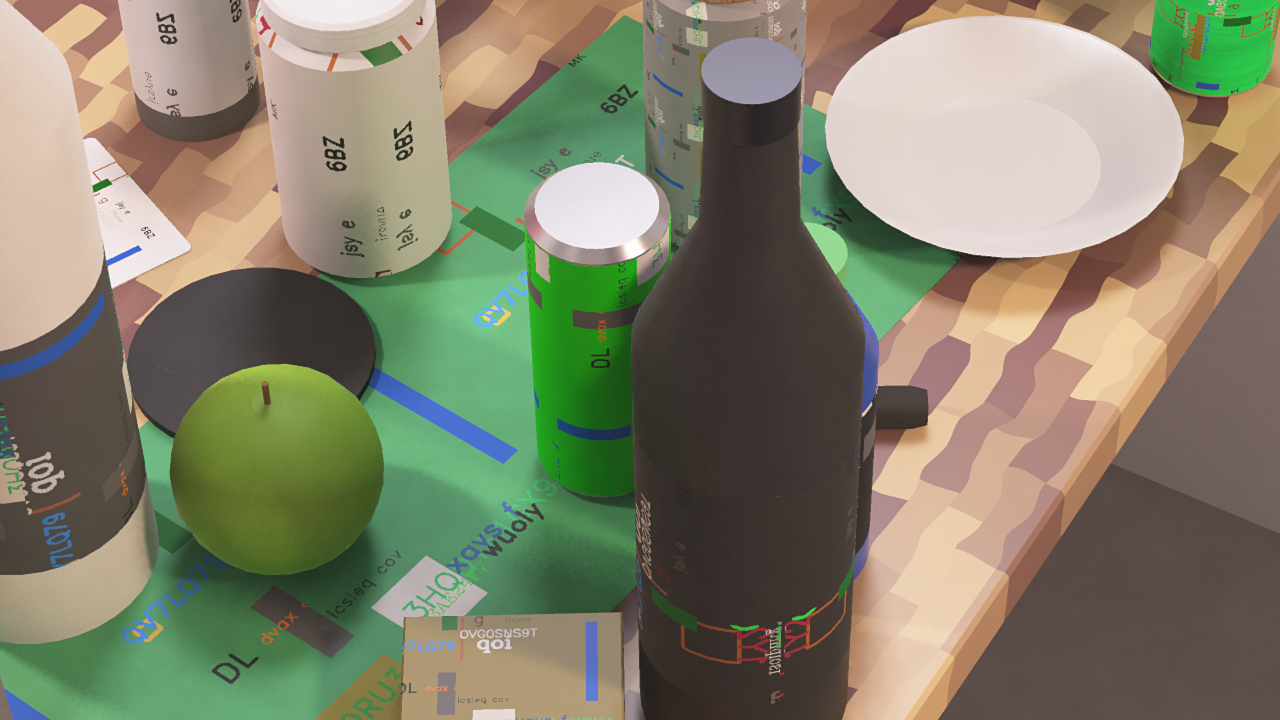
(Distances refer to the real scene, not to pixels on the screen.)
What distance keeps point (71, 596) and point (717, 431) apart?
0.29 metres

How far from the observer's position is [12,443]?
1.12 m

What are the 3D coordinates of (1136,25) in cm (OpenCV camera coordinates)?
(22.0, -14.8, 143.4)

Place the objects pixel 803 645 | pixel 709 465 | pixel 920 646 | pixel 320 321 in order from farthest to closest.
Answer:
pixel 320 321 → pixel 920 646 → pixel 803 645 → pixel 709 465

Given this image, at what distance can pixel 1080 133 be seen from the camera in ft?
4.53

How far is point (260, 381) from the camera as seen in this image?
3.916 ft

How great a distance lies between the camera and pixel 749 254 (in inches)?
39.28

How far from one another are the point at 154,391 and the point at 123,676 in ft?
0.46

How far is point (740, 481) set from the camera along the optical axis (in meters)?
1.04

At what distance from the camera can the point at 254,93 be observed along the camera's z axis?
1.40 metres

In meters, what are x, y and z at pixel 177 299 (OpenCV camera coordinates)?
(-0.189, -0.025, 1.319)

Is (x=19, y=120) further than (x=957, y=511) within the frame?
No

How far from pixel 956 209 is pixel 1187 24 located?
130 mm

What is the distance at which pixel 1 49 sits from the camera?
1.04m

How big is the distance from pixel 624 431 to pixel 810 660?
0.458 ft

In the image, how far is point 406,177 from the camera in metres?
1.29

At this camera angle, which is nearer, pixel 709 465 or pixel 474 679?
pixel 709 465
